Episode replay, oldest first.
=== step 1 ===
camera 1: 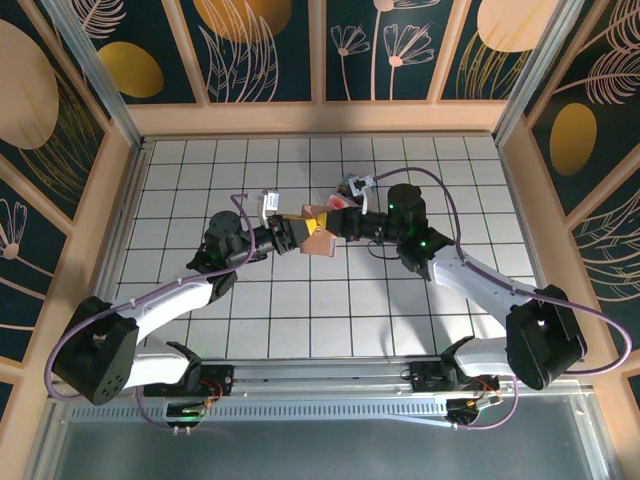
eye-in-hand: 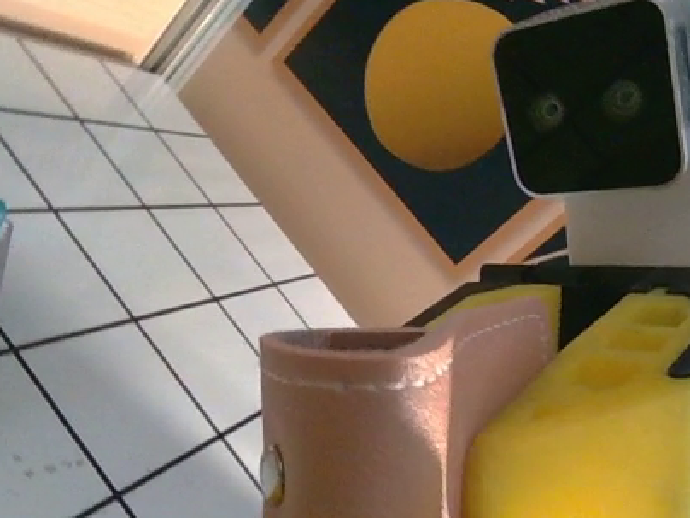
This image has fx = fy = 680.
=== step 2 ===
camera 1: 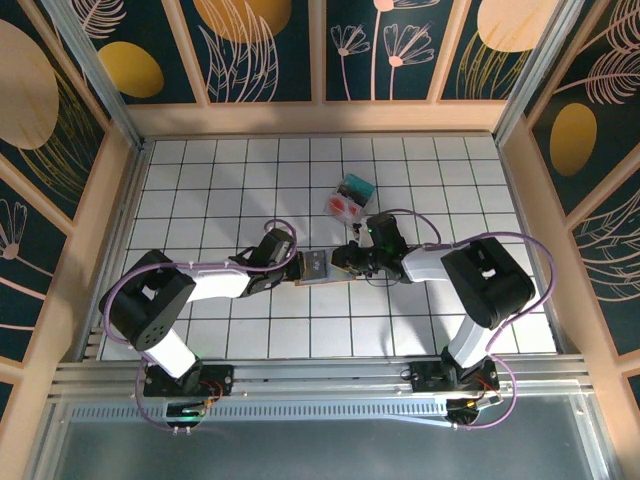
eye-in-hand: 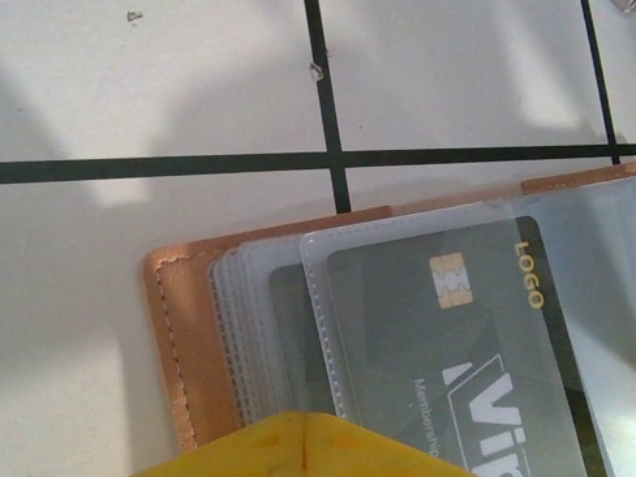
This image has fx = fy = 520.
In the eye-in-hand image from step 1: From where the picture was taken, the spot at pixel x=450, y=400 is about 83 millimetres away.
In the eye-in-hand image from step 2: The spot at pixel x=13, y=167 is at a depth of 90 millimetres.
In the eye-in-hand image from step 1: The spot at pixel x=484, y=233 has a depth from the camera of 722 millimetres.
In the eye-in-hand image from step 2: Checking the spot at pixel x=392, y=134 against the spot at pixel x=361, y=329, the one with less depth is the spot at pixel x=361, y=329.
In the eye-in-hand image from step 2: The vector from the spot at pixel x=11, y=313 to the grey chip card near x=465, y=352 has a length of 90 millimetres.
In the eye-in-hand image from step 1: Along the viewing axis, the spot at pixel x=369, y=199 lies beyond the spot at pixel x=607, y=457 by 671 millimetres.
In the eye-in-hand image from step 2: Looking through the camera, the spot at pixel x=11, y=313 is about 86 millimetres away.
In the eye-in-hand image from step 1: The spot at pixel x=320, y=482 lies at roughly 68 millimetres from the camera.
